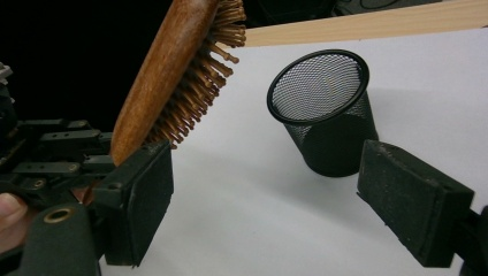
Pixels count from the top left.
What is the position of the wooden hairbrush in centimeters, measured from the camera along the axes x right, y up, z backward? -3.9, 3.6, -15.3
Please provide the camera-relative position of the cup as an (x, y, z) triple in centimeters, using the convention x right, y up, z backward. 8.5, 4.3, -28.4
